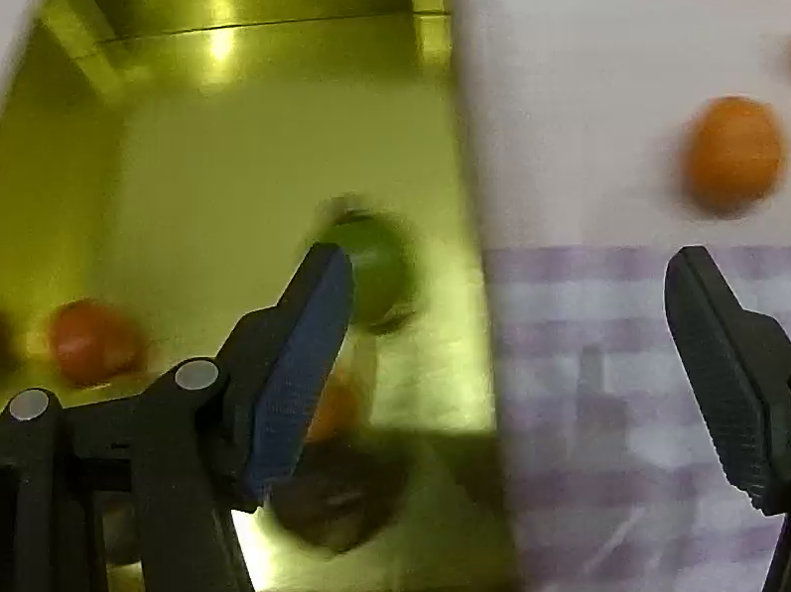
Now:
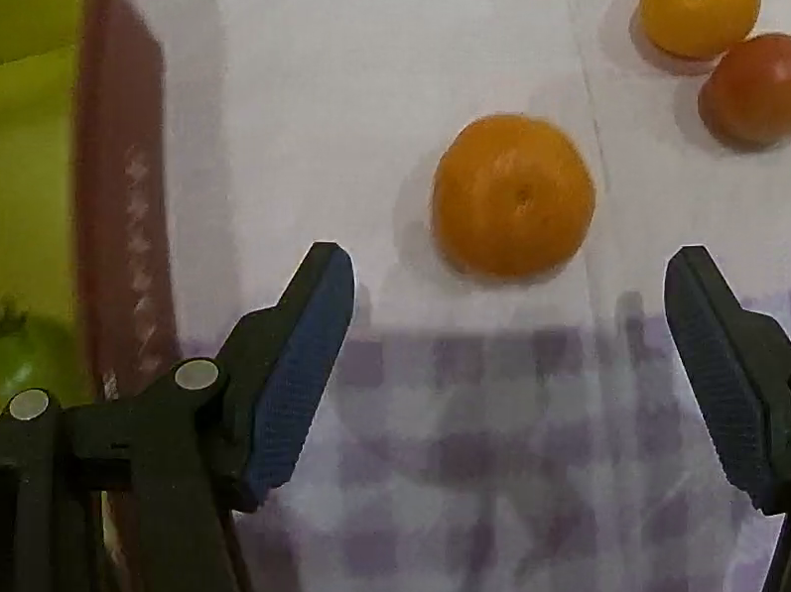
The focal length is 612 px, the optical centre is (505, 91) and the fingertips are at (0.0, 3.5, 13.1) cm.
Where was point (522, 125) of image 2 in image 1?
[748, 104]
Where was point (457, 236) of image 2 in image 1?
[700, 177]
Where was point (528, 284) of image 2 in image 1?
[735, 220]
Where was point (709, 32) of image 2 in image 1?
out of view
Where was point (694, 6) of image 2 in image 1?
out of view
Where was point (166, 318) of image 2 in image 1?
[478, 226]
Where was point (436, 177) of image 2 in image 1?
[681, 134]
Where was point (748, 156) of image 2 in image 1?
out of view
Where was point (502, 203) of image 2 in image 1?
[745, 151]
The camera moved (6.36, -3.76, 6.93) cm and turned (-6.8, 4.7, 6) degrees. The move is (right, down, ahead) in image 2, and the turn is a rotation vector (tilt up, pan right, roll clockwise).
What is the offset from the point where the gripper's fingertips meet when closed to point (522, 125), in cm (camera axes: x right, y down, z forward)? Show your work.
Same point in image 1: (748, 104)
Lens distortion: too large to triangulate
Depth by eye ≈ 14.2 cm
Right of the camera = (x − centre x) × depth / focal length = (522 − 505) × 14.2 / 612 = 0.4 cm
Down from the camera = (y − centre y) × depth / focal length = (125 − 91) × 14.2 / 612 = 0.8 cm
Offset = (right, down, depth) − fingertips = (0.4, 0.8, 14.2) − (0.0, 3.5, 13.1) = (0.4, -2.7, 1.1) cm
Would the fingertips close on that exact spot? no
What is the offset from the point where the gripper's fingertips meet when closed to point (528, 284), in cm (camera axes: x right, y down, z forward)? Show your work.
Same point in image 1: (735, 220)
Lens distortion: large, but it has little effect on this depth
Corrected for the turn = (735, 220) rotated by (6.8, -4.7, -6) degrees = (684, 122)
Disparity in y = 122 − 284 = -162 px
Pixels from centre = 122 − 91 = 31 px
Depth = (focal length × move down − pixels from centre × move ahead) / disparity = (612 × (-3.76) − 31 × 6.93) / (-162) = (-2301.12 − 214.83) / (-162) = -2515.95 / (-162) = 15.5 cm
Right of the camera ≈ 0.6 cm
Down from the camera ≈ 5.1 cm
Offset = (right, down, depth) − fingertips = (0.6, 5.1, 15.5) − (0.0, 3.5, 13.1) = (0.6, 1.6, 2.4) cm
Would the fingertips close on that exact spot? no
